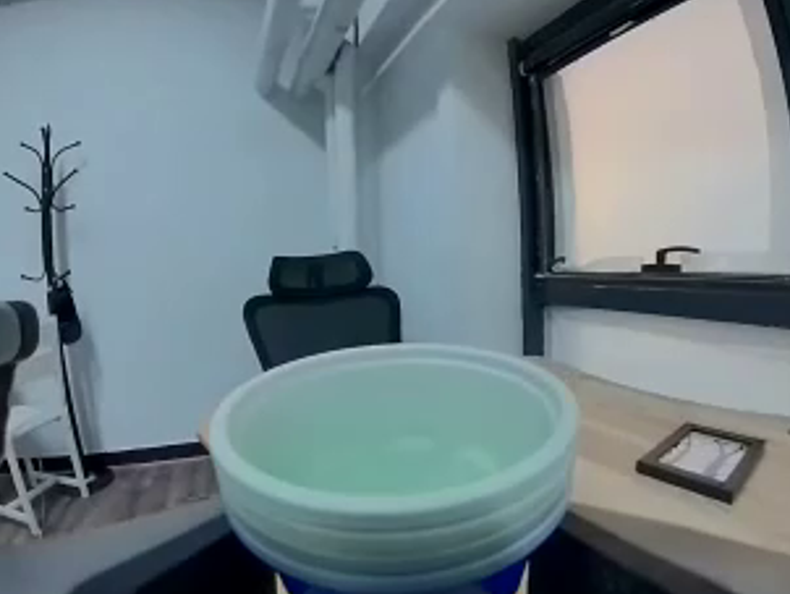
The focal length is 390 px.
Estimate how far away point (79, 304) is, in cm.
165.8
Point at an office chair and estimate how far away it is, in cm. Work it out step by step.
Pixel: (323, 307)
Edges: (243, 319), (389, 287)
Span in the image = sqrt((389 - 243)^2 + (319 - 287)^2) = 149 px
Real span ≈ 47.9 cm
Depth = focal length * real span / span in the image = 390 * 47.9 / 149 = 125.4 cm
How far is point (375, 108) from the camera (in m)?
1.713
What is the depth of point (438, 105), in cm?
121.3
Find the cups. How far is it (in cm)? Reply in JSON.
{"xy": [391, 527], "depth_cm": 4.9}
